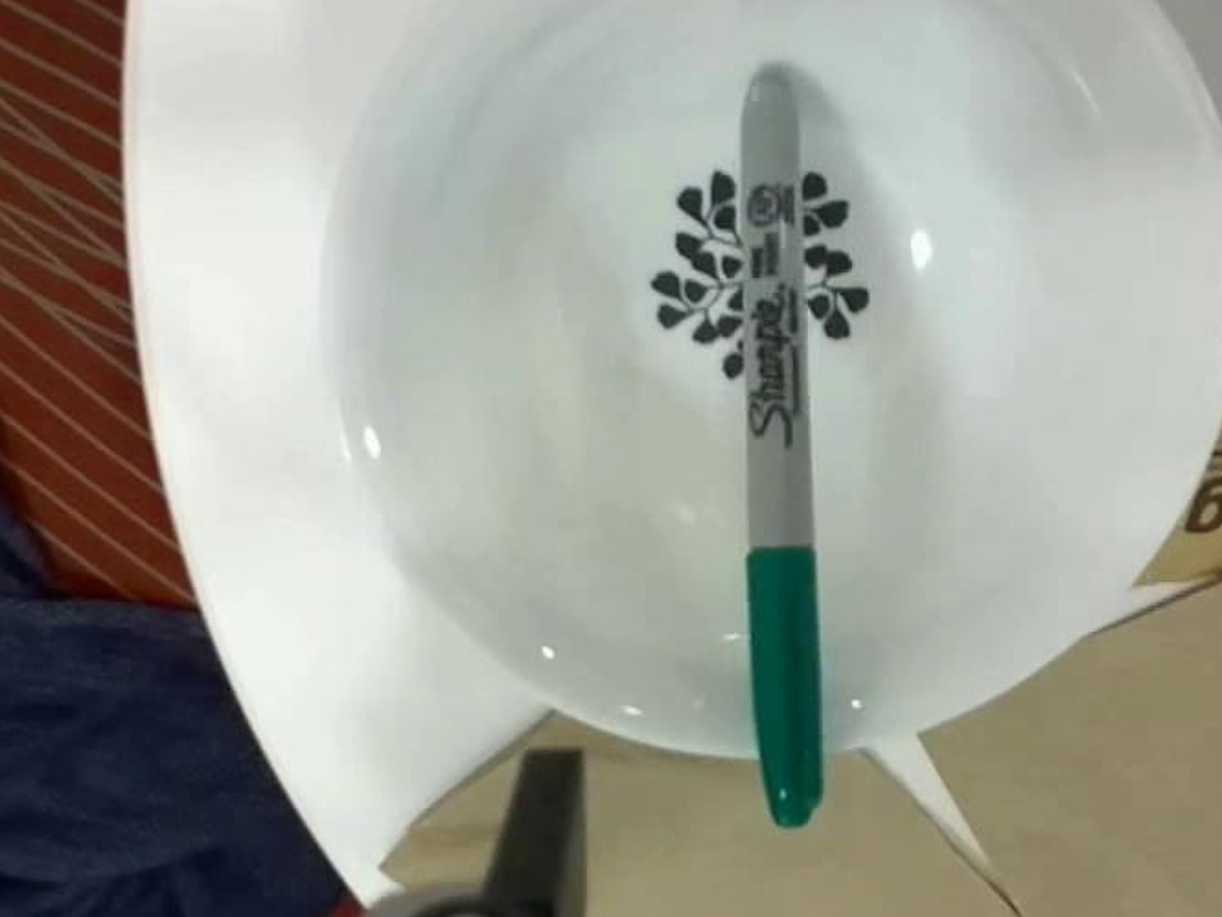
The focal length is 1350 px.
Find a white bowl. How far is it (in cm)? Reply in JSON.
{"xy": [1031, 280], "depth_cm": 25.1}
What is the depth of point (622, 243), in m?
0.27
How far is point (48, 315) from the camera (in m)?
0.55
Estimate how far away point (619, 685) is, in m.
0.26
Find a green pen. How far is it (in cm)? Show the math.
Location: (786, 621)
Edge pixels: (762, 69), (791, 825)
Apparent span = √((791 − 762)² + (825 − 69)²) = 757 px
True span ≈ 14.0 cm
Distance from the camera = focal length × true span ÷ apparent span = 1350 × 14.0 ÷ 757 = 25.0 cm
